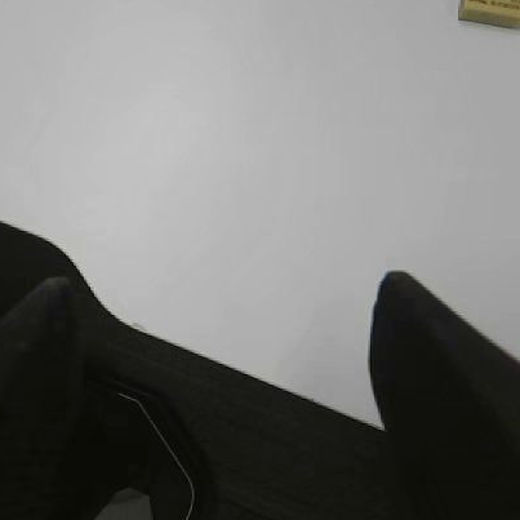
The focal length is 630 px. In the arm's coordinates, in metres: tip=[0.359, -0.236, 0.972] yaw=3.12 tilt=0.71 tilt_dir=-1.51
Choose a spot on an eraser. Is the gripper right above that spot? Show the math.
Eraser: at (490, 1)
Going straight down, the gripper lands at: (247, 354)
Gap right in the image ≈ 0.132 m
Gap up in the image ≈ 0.179 m
Image right, in the arm's axes = (cos(yaw), sin(yaw)) = (cos(3.12), sin(3.12)) = (-1.000, 0.022)
Image up, in the arm's axes = (-sin(yaw), cos(yaw)) = (-0.022, -1.000)
Move = gap right × image right + gap up × image up = 0.132 × (-1.000, 0.022) + 0.179 × (-0.022, -1.000) = (-0.136, -0.176) m
Goal = tip + move = (0.359, -0.236) + (-0.136, -0.176) = (0.223, -0.412) m
Distance to move = √((-0.136)² + (-0.176)²) = 0.222 m
Lined up (within 0.02 m)? 0.222 ≥ 0.02, so no
